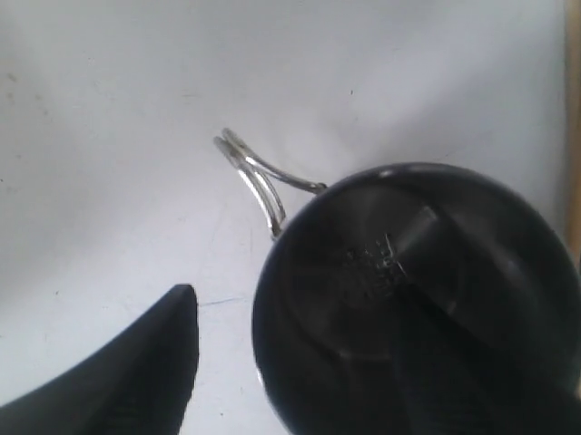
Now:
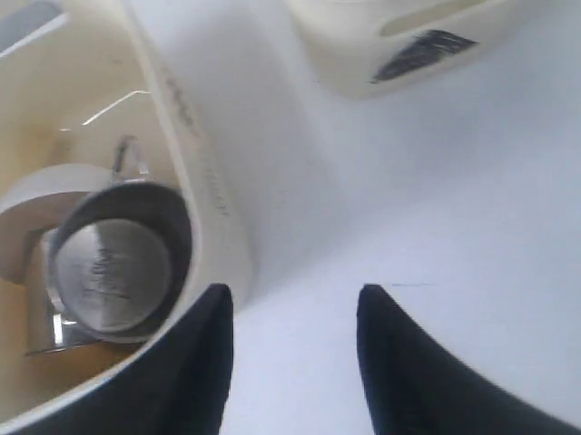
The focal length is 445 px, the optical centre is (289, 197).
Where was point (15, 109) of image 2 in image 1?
out of view
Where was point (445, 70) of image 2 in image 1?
out of view
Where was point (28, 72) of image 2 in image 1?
out of view
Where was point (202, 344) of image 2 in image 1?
on the gripper
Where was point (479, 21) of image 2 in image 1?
out of view
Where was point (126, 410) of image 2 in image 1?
on the gripper
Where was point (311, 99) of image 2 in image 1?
out of view
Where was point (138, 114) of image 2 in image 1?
out of view
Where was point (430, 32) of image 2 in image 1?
out of view
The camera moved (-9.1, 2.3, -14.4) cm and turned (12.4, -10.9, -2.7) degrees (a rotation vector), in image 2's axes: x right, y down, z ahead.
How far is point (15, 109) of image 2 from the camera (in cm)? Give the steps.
Match in image 1: out of view, so can't triangulate
Depth ~ 36.8 cm
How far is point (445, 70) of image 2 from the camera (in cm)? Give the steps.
Match in image 1: out of view, so can't triangulate
Depth ~ 35.8 cm
